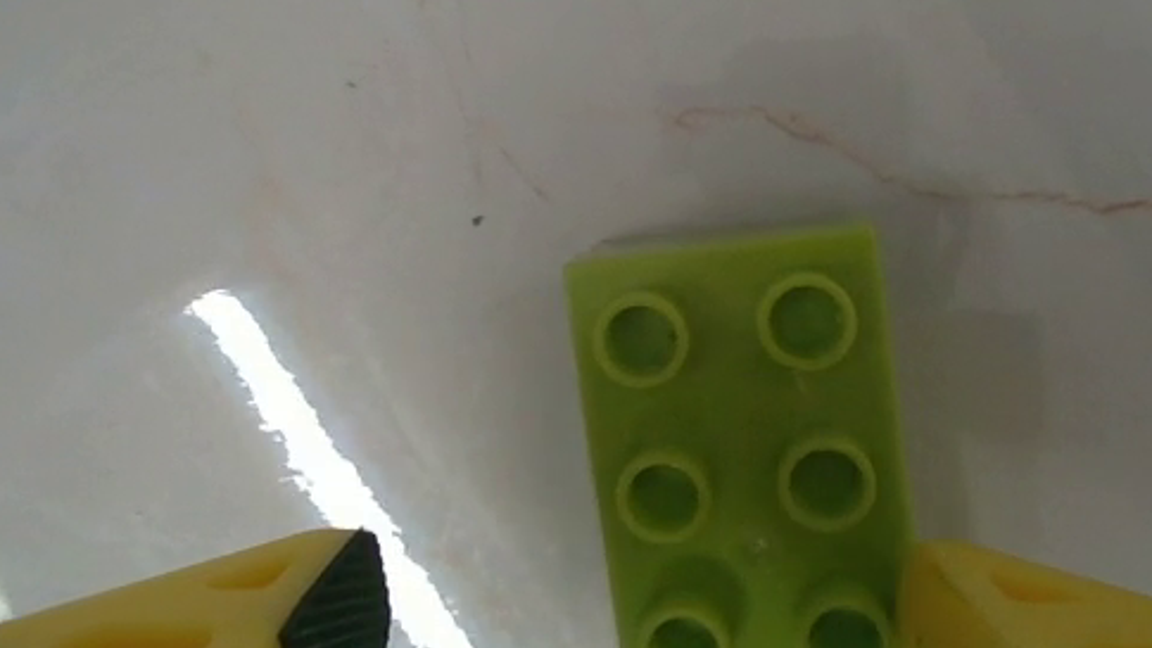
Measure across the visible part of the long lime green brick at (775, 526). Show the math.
Physical span ≈ 3.2 cm
Edge pixels: (606, 547), (908, 511)
Span in the image = √((908 − 606)² + (547 − 511)²) = 304 px
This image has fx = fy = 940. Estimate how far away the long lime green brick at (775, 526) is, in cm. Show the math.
Depth = focal length × physical span ÷ span in the image = 940 × 3.2 ÷ 304 = 9.9 cm
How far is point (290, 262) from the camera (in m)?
0.120
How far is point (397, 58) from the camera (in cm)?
11.5
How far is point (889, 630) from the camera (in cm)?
9.4
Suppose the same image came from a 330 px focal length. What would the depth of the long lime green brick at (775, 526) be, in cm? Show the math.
Depth = focal length × physical span ÷ span in the image = 330 × 3.2 ÷ 304 = 3.5 cm
